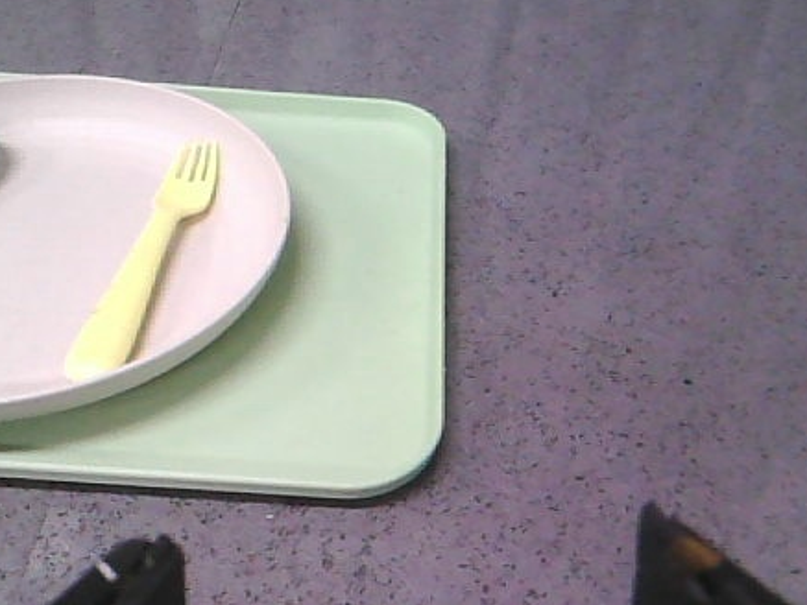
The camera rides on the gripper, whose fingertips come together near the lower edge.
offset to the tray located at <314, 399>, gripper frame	left 32 mm, down 70 mm, forward 223 mm
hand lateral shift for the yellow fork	left 114 mm
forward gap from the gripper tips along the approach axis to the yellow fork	235 mm
